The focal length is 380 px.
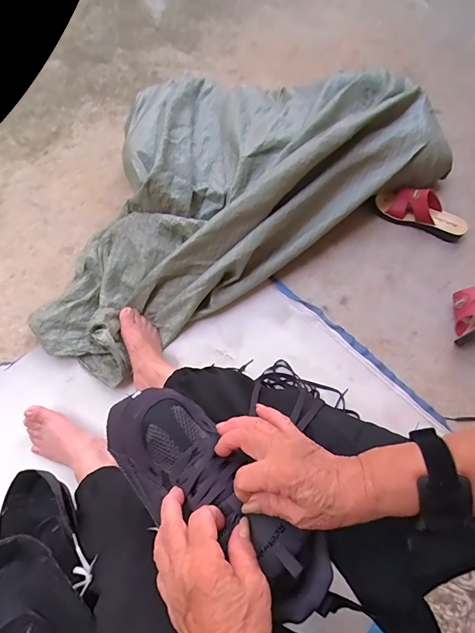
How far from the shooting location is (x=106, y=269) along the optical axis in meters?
0.809

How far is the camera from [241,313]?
85.7 centimetres

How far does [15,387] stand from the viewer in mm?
752

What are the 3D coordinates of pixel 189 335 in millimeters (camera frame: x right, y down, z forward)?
(-103, 41, 815)

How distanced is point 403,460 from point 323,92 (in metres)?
1.014

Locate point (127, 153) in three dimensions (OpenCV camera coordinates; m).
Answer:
(-0.243, -0.360, 0.841)

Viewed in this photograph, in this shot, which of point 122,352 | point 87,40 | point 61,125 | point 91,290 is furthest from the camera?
point 87,40

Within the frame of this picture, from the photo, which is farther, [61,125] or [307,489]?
[61,125]

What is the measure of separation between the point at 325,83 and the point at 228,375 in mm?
872

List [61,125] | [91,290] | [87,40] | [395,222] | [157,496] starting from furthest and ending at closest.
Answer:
[87,40] > [61,125] > [395,222] > [91,290] > [157,496]

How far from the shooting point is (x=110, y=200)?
985mm

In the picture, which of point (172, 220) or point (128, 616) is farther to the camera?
point (172, 220)

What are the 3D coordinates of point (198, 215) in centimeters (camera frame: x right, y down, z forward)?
(-9.0, -23.1, 87.4)

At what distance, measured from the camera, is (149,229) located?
78.7 cm

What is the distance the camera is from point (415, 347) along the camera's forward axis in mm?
850

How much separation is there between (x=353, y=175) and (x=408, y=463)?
0.825 m

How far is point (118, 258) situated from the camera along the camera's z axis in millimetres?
801

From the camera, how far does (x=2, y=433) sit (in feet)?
2.370

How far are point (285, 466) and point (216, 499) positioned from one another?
0.077 m

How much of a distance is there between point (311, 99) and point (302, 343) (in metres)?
0.661

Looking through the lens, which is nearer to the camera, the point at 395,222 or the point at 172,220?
the point at 172,220

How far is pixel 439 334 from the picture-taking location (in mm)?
871

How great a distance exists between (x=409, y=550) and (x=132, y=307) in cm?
65.2
